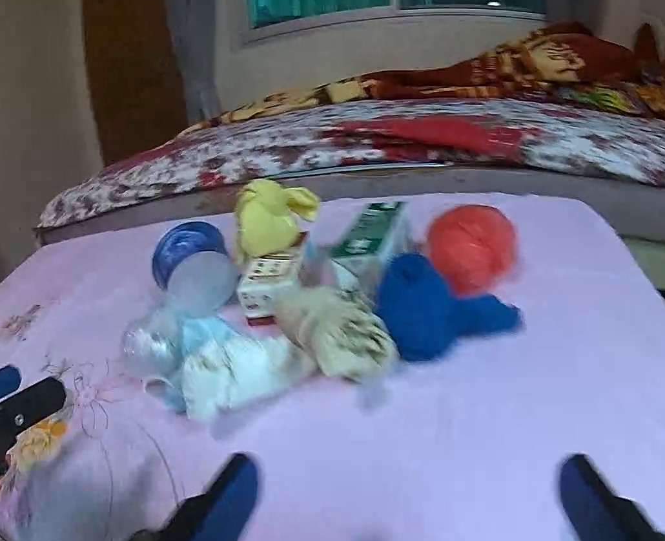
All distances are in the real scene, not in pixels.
1. Measure the spot at (385, 322) to the spot at (558, 212), straight line.
~0.325 m
2. How far off is the spot at (337, 402) from whoever took this picture?
~0.236 m
3. please estimate depth for the spot at (558, 212)
~0.437 m
4. closest to cam between the spot at (385, 322) and the spot at (394, 114)?
The spot at (385, 322)
